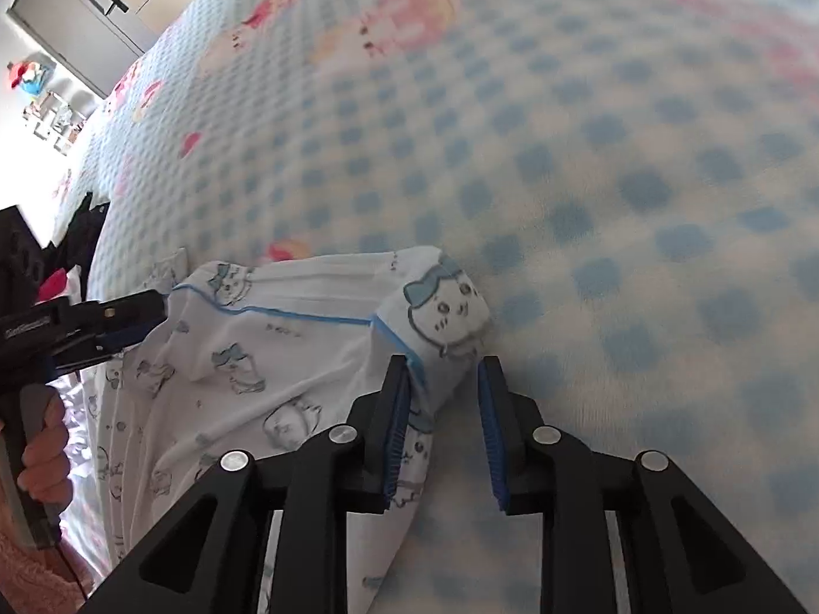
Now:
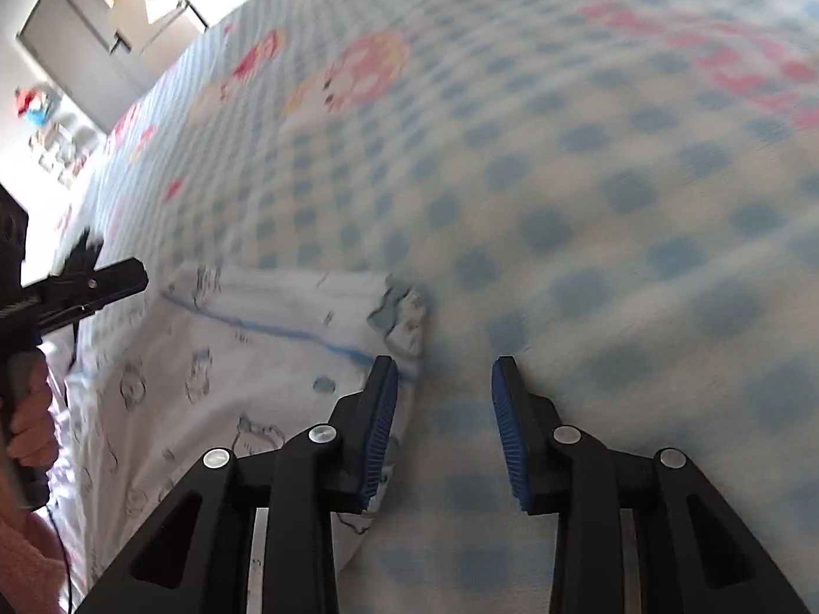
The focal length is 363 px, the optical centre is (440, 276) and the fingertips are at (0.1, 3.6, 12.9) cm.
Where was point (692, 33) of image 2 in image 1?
[751, 19]
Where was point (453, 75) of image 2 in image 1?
[514, 30]
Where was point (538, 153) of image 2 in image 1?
[624, 118]
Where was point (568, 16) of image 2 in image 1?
out of view
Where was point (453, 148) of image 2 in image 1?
[530, 102]
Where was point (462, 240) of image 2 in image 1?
[549, 193]
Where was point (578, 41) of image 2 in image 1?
[644, 11]
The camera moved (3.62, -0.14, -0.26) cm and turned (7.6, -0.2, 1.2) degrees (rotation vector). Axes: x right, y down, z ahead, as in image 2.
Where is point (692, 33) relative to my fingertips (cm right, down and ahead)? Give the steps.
In image 1: (751, 19)
Lens distortion: too large to triangulate
Depth by eye ≈ 11.6 cm
Right of the camera ≈ 12.6 cm
Down from the camera ≈ -12.2 cm
Offset = (right, down, depth) - fingertips = (12.6, -12.2, 11.6) - (0.1, 3.6, 12.9) = (12.5, -15.8, -1.3) cm
Between the fingers? no
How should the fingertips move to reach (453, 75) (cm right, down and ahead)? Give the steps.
In image 1: (514, 30)
Lens distortion: too large to triangulate
Depth by eye ≈ 20.3 cm
Right of the camera ≈ 0.8 cm
Down from the camera ≈ -12.6 cm
Offset = (right, down, depth) - fingertips = (0.8, -12.6, 20.3) - (0.1, 3.6, 12.9) = (0.7, -16.2, 7.4) cm
Between the fingers? no
